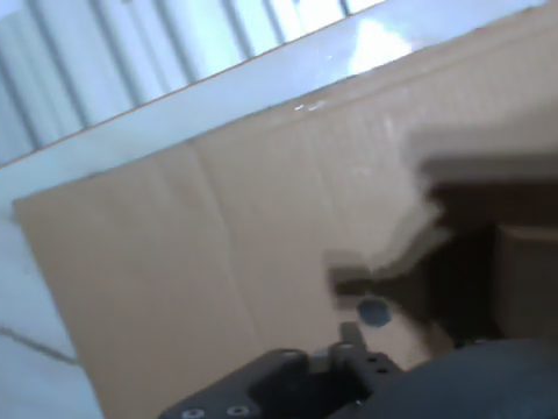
Guess how far the spot at pixel (x=416, y=113) is from the lens. (in cm)
=> 32.9
Guess how far the spot at pixel (x=313, y=104) is from the lens. (in cm)
=> 34.4
Guess how far the spot at pixel (x=73, y=22) is from the lens. (in cm)
=> 37.9
Guess how far the spot at pixel (x=399, y=28) is from the lens. (in cm)
=> 32.5
Guess how far the spot at pixel (x=241, y=302) is from the lens. (in cm)
=> 37.9
Guess how far the spot at pixel (x=534, y=310) is from the lens. (in cm)
=> 27.4
How far away does the spot at pixel (x=457, y=104) sit from the point where this was shot, in cm?
=> 32.2
How far from the spot at pixel (x=457, y=104) is the spot at pixel (x=313, y=104), in cm?
=> 9.1
